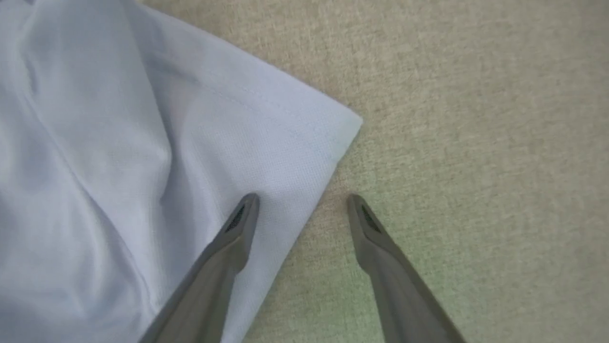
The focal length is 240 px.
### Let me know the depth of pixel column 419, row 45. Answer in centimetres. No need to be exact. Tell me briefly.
Pixel column 419, row 45 has a depth from the camera of 10 centimetres.

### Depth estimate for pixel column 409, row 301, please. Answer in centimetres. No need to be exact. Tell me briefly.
From the viewpoint of this photo, pixel column 409, row 301 is 6 centimetres away.

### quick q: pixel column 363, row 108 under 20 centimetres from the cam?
yes

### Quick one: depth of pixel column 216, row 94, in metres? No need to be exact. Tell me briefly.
The distance from the camera to pixel column 216, row 94 is 0.10 metres.

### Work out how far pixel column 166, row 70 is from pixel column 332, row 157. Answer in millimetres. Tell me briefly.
From pixel column 166, row 70 to pixel column 332, row 157 it is 79 millimetres.

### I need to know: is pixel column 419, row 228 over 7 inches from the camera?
no

